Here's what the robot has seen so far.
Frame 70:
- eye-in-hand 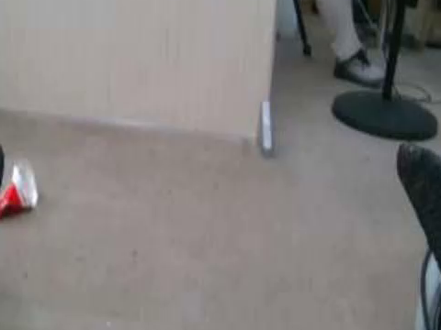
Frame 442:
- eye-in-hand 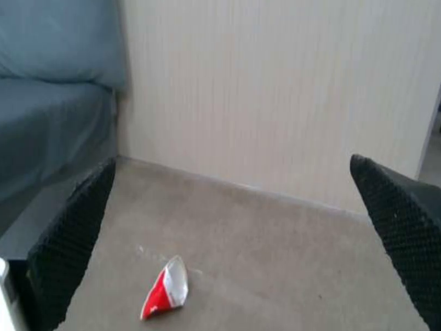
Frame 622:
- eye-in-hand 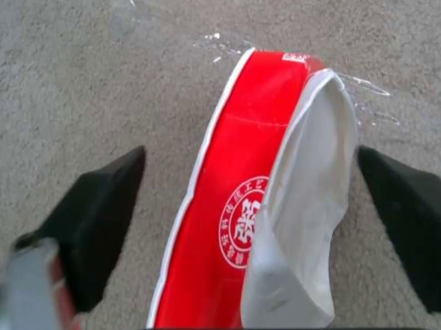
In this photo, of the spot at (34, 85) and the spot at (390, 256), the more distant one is the spot at (34, 85).
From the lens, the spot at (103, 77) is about 213 mm away.
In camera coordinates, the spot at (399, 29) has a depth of 188 mm.
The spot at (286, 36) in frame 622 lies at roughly 198 mm from the camera.
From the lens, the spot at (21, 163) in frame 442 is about 773 mm away.
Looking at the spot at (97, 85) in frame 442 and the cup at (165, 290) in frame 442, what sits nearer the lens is the cup at (165, 290) in frame 442.
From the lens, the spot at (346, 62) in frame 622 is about 185 mm away.
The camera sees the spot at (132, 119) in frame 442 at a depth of 1226 mm.
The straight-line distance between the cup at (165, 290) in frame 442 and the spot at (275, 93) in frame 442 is 653 mm.
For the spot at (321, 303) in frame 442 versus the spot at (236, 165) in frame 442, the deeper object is the spot at (236, 165) in frame 442.
